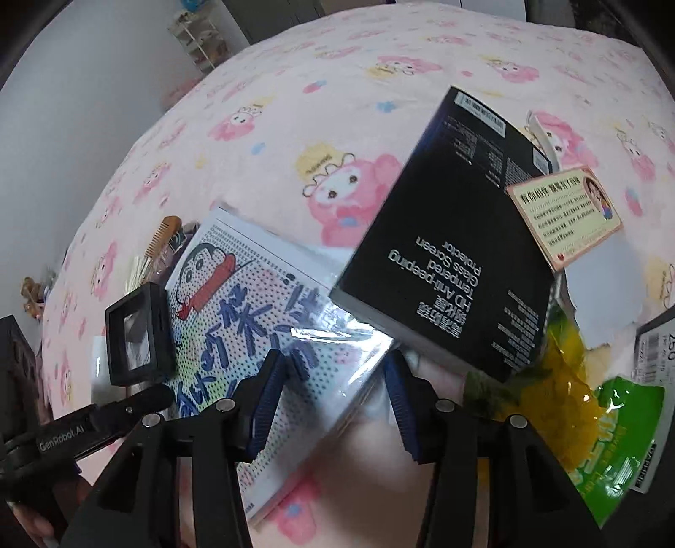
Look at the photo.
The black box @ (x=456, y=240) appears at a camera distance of 4.2 inches.
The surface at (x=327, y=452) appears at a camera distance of 4.7 inches.
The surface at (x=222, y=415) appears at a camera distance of 2.7 inches.
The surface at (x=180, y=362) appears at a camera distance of 6.0 inches.
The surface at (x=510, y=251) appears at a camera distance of 4.2 inches.
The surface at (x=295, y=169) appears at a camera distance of 8.0 inches.
